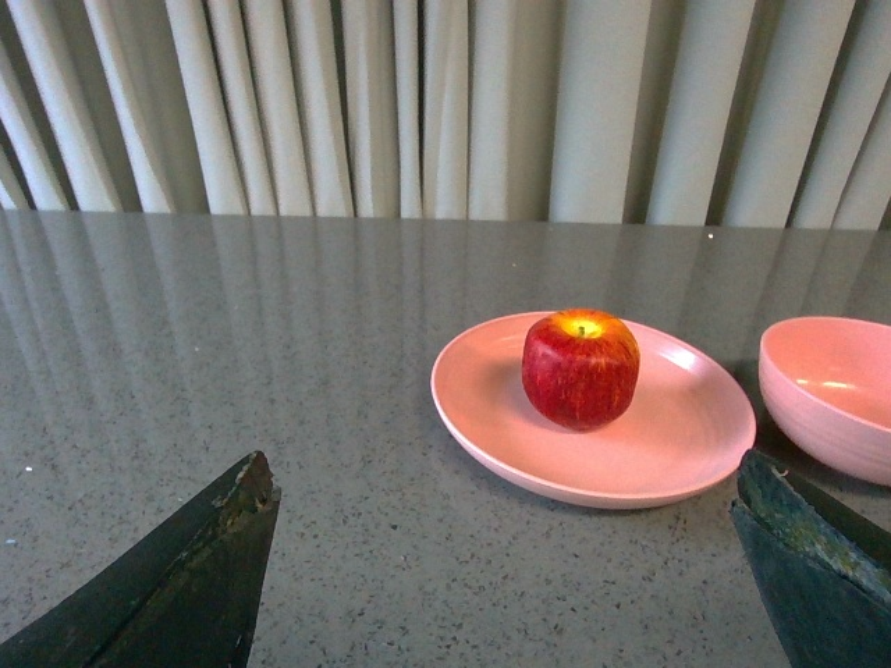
Along the approach vector, what's the offset from the TCP to the plate seen at (x=682, y=437)? A rough figure will do. 18cm
The plate seen at (x=682, y=437) sideways from the fingers: how far? A rough figure will do. Right 13cm
Would a move to the left bring the gripper in line with the apple? Write 1 for yes and 0 for no. 0
Is the gripper to the left of the bowl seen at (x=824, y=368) in the image? Write 1 for yes and 0 for no. 1
How far must I push the gripper forward so the fingertips line up with the apple? A rough figure will do. 18cm
